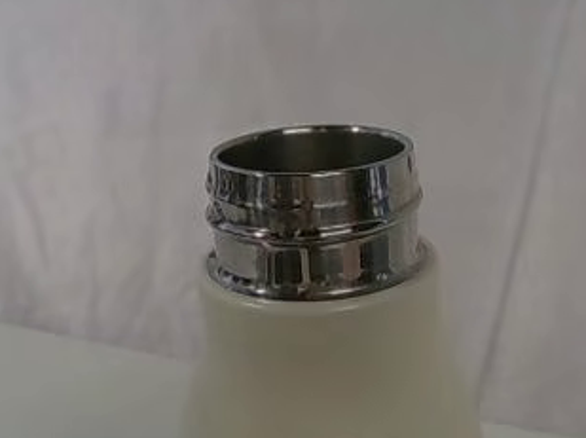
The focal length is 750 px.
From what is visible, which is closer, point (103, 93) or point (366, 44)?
point (366, 44)

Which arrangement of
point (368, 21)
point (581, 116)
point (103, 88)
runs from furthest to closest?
point (103, 88), point (368, 21), point (581, 116)

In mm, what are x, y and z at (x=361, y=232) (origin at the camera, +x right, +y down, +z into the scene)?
(12, 2, 129)

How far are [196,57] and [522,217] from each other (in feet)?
0.821

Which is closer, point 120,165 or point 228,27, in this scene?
point 228,27

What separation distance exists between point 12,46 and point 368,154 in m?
0.521

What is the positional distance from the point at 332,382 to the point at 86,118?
502 millimetres

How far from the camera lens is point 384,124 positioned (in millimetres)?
496

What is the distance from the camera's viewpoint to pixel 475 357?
0.516m

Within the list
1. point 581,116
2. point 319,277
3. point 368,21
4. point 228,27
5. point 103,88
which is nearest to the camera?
point 319,277

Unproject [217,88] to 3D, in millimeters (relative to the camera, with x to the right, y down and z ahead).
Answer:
(-54, -92, 539)

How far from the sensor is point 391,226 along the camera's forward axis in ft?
0.434

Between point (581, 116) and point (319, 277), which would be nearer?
point (319, 277)

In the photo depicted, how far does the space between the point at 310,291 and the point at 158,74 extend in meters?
0.453

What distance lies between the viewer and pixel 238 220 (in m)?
0.134

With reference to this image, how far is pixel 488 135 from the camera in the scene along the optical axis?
18.54 inches

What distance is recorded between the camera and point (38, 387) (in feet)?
1.625

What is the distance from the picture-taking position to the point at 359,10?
482mm

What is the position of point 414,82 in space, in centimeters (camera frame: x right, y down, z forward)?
(7.7, -8.6, 48.0)

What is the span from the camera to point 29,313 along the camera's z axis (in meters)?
0.679

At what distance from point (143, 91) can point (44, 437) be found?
259 mm

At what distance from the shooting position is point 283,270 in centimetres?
13.0

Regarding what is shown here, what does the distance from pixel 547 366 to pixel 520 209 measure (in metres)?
0.111
